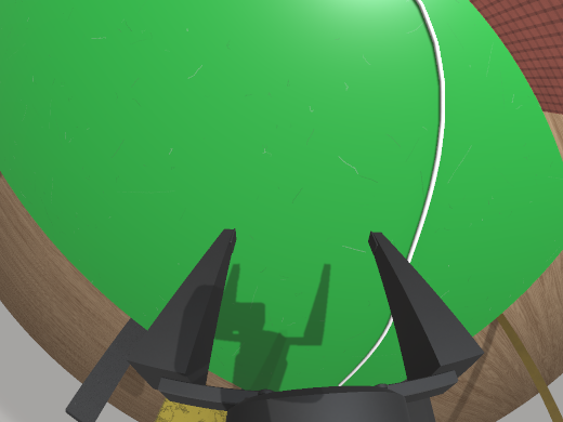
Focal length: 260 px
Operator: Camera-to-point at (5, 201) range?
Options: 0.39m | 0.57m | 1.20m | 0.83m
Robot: 1.20m
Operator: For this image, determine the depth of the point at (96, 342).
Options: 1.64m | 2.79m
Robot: 1.64m
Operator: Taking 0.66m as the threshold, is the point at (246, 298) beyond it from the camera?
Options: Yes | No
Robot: No
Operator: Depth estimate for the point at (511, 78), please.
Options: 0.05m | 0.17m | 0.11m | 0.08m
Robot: 0.17m
